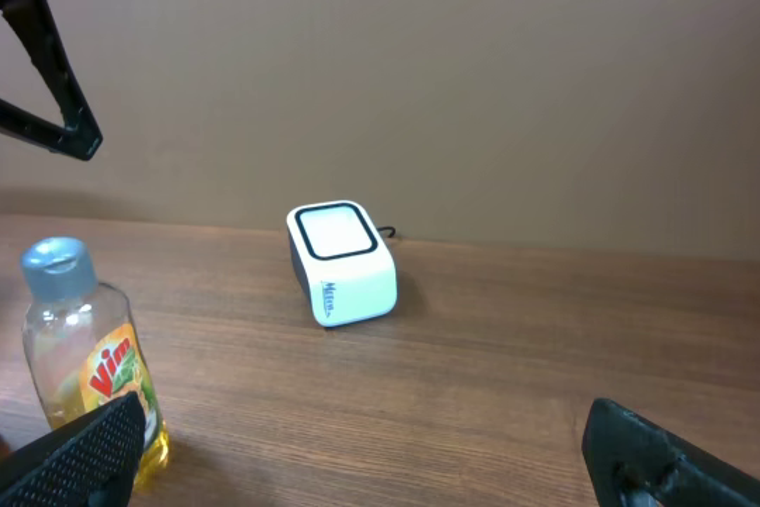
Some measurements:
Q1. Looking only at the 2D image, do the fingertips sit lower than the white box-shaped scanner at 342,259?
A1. Yes

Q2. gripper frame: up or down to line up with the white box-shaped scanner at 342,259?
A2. Down

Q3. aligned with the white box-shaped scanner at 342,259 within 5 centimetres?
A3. No

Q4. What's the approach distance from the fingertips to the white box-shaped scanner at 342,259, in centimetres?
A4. 33.0 centimetres

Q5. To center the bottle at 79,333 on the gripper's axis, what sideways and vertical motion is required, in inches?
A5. 6.0 inches to the left / 2.7 inches down

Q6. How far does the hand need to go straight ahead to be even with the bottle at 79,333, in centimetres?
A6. 13.0 centimetres

